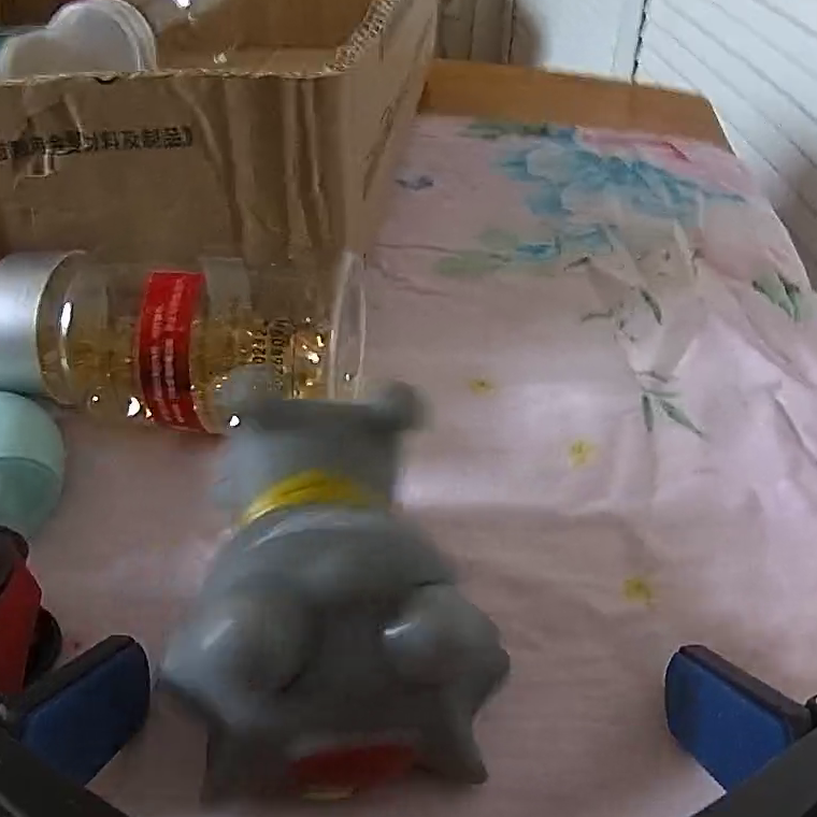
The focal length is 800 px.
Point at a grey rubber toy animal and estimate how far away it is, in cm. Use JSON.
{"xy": [332, 661], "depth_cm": 12.4}
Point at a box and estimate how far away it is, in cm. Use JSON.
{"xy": [267, 157], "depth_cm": 18.1}
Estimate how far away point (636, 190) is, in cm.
28.8
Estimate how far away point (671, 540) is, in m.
0.172
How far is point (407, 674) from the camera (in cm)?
12.5
